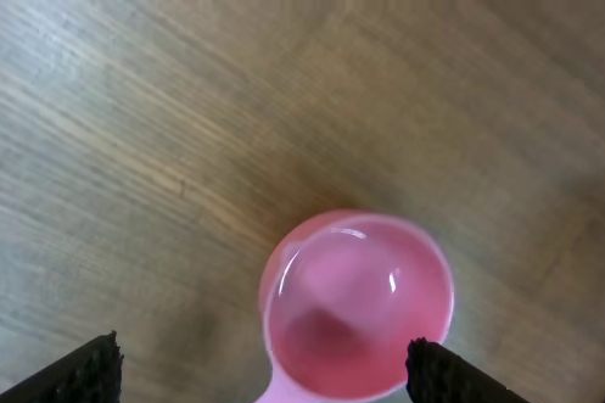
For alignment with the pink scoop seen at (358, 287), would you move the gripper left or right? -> right
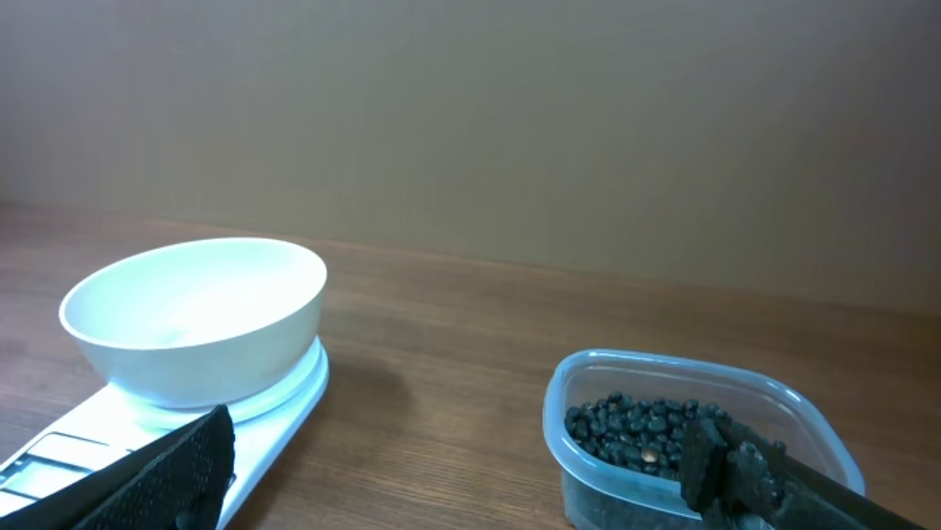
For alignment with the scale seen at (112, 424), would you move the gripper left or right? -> left
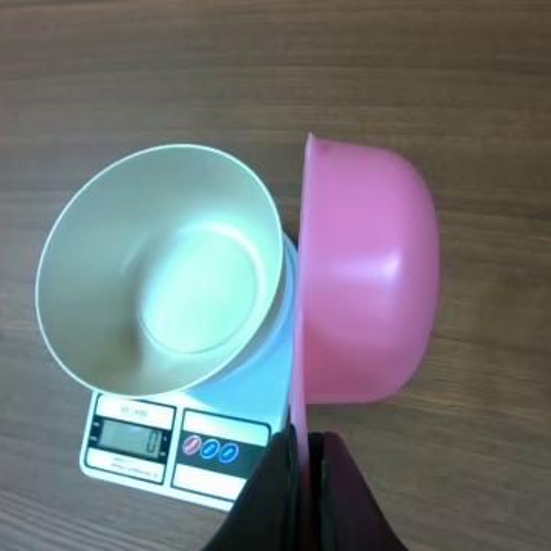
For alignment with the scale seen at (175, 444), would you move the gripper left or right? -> left
